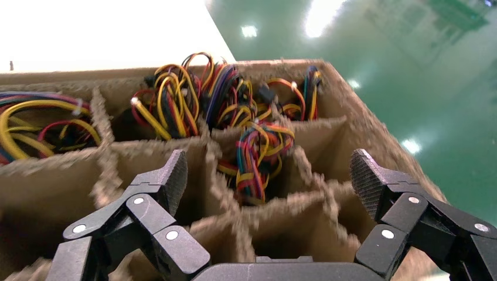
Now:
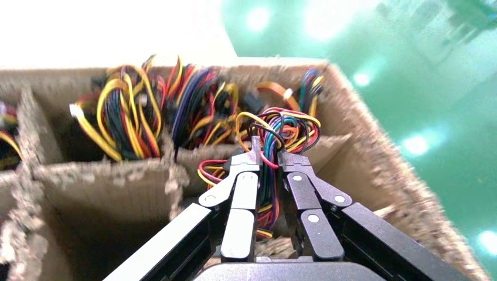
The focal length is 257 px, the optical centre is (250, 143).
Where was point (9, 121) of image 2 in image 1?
[86, 112]
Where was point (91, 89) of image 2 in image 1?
[141, 87]
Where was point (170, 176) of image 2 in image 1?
[208, 150]
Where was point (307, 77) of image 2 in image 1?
[309, 71]
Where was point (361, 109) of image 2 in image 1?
[354, 97]
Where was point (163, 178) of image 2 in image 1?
[203, 151]
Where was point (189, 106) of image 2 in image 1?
[219, 96]
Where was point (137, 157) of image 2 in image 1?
[181, 135]
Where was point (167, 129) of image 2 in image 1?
[202, 115]
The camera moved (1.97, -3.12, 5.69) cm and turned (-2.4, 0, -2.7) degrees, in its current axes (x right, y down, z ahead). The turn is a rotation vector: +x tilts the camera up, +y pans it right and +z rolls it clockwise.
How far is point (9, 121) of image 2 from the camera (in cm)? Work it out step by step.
Same point in image 1: (86, 112)
Lens distortion: small
Corrected for the turn = (86, 112) rotated by (2.4, 0, 2.7) degrees = (87, 93)
Disparity in x = 87 - 9 = 78 px
Pixels from centre = 87 - 250 = -163 px
Depth = (focal length · move right - pixels from centre · move ahead) / disparity = (257 · 1.97 - (-163) · 5.69) / 78 = (506.29 - (-927.47)) / 78 = 1433.76 / 78 = 18.4 cm
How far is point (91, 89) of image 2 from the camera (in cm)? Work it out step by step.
Same point in image 1: (141, 87)
Lens distortion: small
Corrected for the turn = (141, 87) rotated by (2.4, 0, 2.7) degrees = (143, 70)
Disparity in x = 143 - 91 = 52 px
Pixels from centre = 143 - 250 = -107 px
Depth = (focal length · move right - pixels from centre · move ahead) / disparity = (257 · 1.97 - (-107) · 5.69) / 52 = (506.29 - (-608.83)) / 52 = 1115.12 / 52 = 21.4 cm
